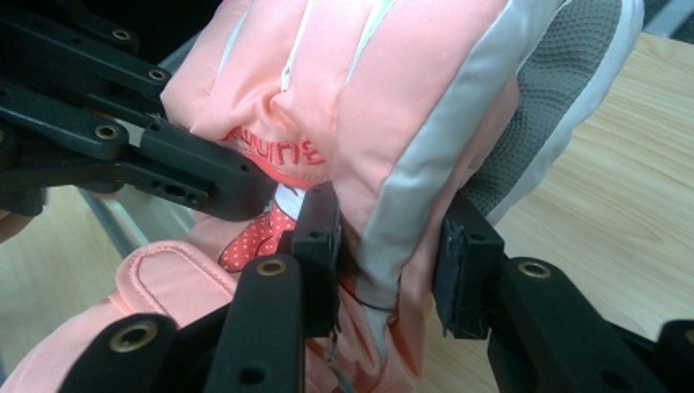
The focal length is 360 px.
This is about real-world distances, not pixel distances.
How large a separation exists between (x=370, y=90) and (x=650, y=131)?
0.999 ft

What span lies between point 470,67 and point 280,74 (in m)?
0.048

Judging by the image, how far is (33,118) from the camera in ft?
0.273

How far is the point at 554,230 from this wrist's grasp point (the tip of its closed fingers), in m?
0.198

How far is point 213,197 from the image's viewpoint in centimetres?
9.3

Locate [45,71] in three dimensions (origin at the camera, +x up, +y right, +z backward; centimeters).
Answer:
(4.0, -9.6, -11.2)

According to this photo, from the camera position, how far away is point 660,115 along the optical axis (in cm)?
27.6

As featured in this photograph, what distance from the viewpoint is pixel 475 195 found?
0.341ft

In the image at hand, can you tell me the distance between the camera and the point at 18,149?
0.081m

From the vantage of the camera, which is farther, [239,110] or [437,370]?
[437,370]

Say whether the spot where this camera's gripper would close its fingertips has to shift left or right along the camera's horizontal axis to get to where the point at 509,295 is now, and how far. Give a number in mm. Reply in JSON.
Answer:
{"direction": "right", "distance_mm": 20}

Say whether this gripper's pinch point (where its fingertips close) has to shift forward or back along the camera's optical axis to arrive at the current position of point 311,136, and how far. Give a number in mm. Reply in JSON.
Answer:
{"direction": "back", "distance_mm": 26}

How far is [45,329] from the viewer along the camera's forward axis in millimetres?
304

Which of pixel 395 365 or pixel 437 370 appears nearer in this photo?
pixel 395 365

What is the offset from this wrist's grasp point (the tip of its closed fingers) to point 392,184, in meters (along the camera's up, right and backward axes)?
(0.009, 0.001, 0.039)

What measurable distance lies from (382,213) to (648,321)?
0.758 ft

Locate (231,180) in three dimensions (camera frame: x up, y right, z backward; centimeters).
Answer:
(0.4, -2.9, -9.0)

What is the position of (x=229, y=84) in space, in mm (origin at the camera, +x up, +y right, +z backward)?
(29, -30, -91)

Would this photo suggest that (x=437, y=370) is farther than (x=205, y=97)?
Yes

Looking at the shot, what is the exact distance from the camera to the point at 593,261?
0.774 ft

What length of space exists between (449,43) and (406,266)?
0.164ft

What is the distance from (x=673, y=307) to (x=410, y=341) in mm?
217

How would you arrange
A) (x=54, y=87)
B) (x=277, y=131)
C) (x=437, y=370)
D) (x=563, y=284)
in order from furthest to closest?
(x=437, y=370), (x=54, y=87), (x=277, y=131), (x=563, y=284)

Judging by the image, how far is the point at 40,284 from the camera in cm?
33.2

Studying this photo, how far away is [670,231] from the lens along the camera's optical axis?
0.767 feet

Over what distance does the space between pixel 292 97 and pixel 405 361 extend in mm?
76

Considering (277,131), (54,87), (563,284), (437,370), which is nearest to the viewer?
(563,284)
